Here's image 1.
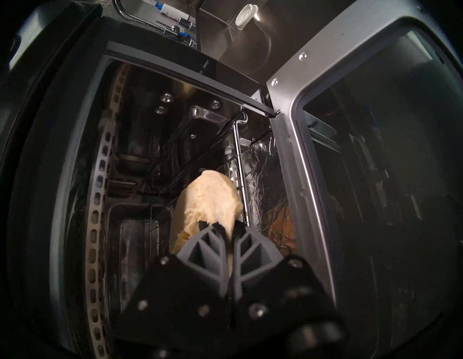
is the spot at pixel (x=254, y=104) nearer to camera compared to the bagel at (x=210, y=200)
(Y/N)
N
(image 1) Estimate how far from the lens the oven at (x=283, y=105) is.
Around 17.4 cm.
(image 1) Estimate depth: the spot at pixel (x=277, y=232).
I'd say 17.9 cm.
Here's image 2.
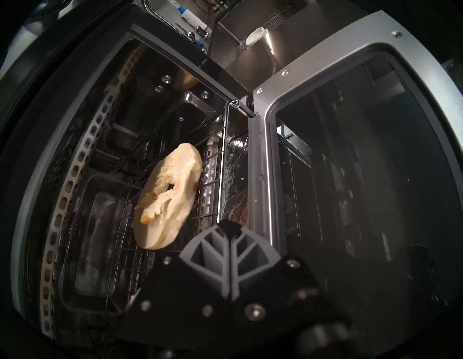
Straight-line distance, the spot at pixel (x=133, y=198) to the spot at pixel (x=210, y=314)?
I get 37.7 cm.
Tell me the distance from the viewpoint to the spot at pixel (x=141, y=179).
It's roughly 37.4 cm from the lens.
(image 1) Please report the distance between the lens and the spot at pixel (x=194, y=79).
Looks like 13.7 cm.
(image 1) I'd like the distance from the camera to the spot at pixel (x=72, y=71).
About 7.7 cm.
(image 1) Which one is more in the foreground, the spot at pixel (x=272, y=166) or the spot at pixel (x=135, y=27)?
The spot at pixel (x=135, y=27) is closer.
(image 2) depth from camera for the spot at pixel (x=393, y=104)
It's 12.8 cm away.
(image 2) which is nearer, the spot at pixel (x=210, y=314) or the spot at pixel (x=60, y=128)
That's the spot at pixel (x=210, y=314).
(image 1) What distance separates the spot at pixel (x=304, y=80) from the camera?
Roughly 15.4 cm from the viewpoint.
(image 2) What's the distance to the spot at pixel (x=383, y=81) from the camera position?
Maybe 13.0 cm.
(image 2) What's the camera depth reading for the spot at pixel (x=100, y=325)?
Estimated at 23.8 cm.
